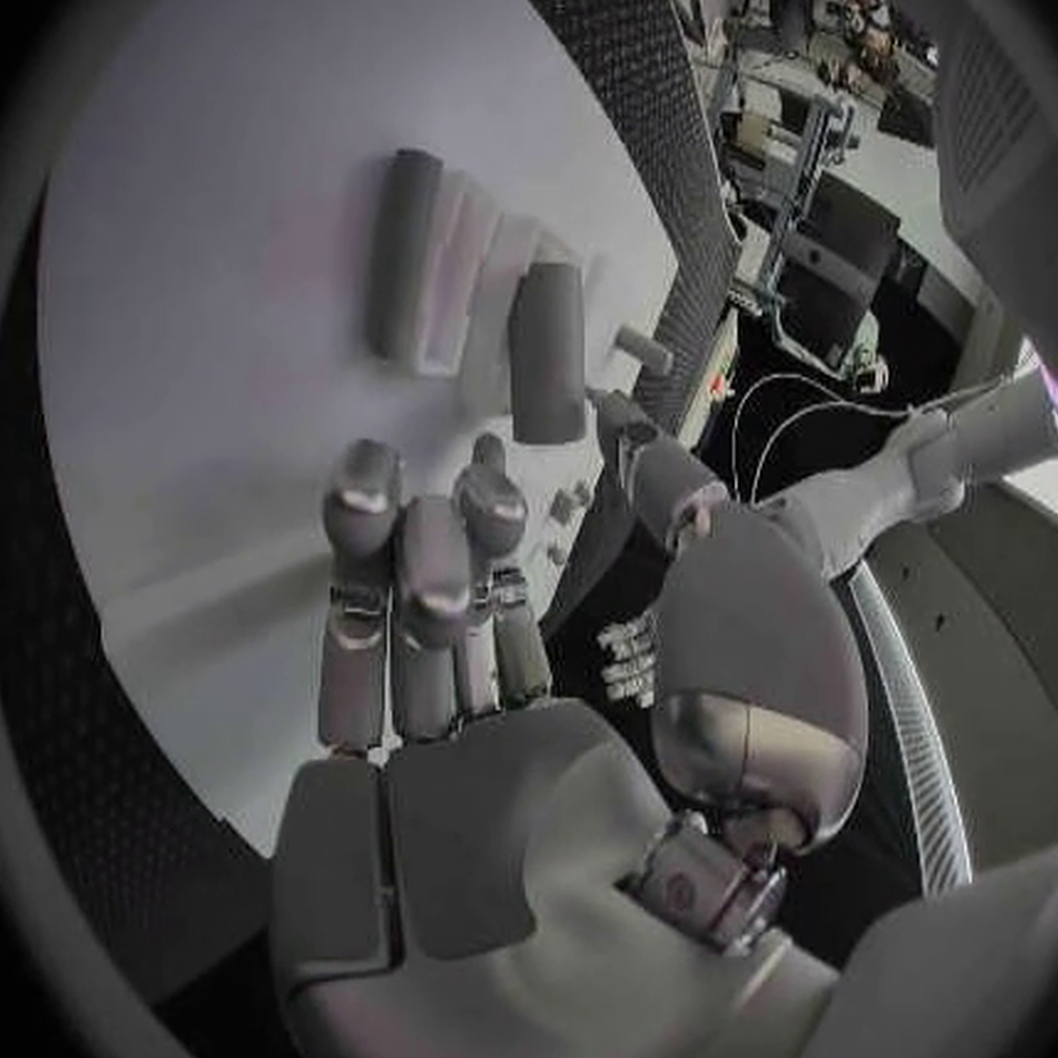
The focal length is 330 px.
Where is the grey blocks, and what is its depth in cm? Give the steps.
Location: (548, 344)
Edges: (509, 353), (583, 351)
Apparent size = sqrt((583 - 509)**2 + (353 - 351)**2) = 74 px
True size ~ 3.0 cm
Distance from the camera = focal length * true size / apparent size = 330 * 3.0 / 74 = 13.4 cm
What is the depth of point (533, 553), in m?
0.307
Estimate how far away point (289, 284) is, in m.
0.065
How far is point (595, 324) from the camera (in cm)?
20.9
